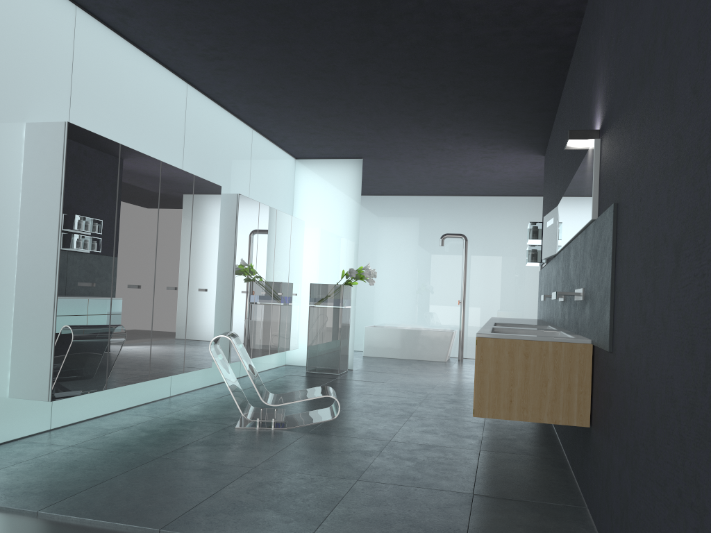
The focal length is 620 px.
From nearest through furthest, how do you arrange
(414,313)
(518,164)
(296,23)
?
(296,23), (518,164), (414,313)

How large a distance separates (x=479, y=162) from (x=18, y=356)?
8.24m

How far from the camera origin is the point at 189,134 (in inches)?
297

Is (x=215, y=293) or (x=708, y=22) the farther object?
(x=215, y=293)

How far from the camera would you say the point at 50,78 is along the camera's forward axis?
522 centimetres

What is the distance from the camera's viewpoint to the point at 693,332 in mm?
1913

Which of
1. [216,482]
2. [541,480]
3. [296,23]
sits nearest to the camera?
[216,482]

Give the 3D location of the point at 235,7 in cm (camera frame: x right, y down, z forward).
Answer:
(-106, -240, 543)

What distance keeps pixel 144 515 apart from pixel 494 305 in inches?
453

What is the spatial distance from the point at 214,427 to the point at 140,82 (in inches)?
144

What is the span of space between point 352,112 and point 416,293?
6.90m

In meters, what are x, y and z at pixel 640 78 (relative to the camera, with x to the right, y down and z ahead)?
(1.32, -0.93, 2.85)

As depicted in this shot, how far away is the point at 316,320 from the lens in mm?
10261

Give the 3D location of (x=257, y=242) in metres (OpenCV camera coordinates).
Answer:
(-1.38, -0.53, 8.71)

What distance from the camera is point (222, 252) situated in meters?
8.06

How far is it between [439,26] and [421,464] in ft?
12.6

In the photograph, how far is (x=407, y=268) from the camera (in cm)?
1461

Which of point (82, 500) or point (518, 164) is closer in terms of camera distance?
point (82, 500)

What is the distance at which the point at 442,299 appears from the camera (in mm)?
14388

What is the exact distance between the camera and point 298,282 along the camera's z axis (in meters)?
10.5

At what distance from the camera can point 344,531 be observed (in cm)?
337

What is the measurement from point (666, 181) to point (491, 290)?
472 inches
